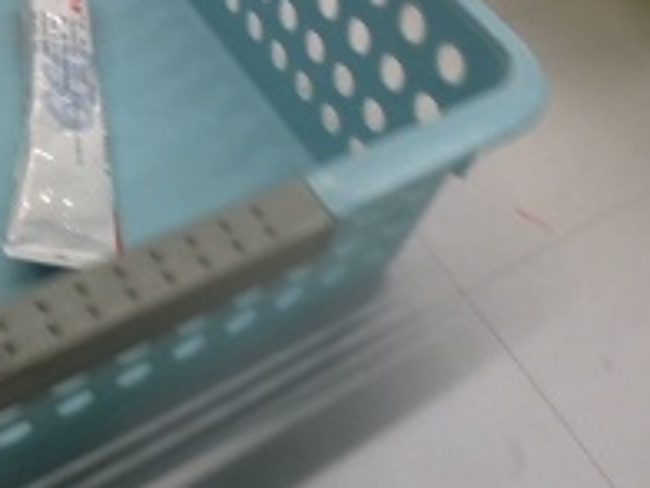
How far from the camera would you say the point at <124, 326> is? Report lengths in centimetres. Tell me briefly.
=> Measured from the camera, the point at <124, 326> is 11.3 centimetres away.
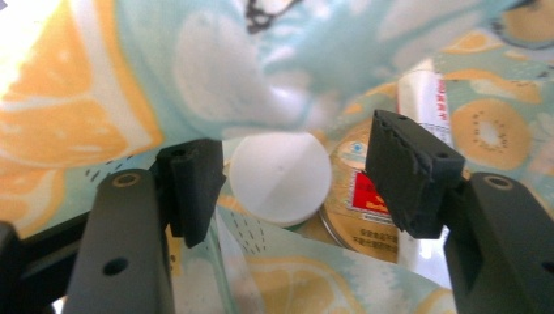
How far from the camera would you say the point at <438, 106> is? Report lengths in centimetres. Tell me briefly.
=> Measured from the camera, the point at <438, 106> is 13.5 centimetres away.
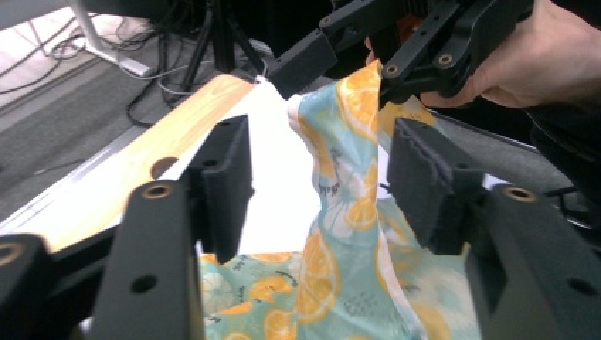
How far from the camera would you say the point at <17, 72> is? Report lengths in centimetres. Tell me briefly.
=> Measured from the camera, the point at <17, 72> is 144.5 centimetres away.
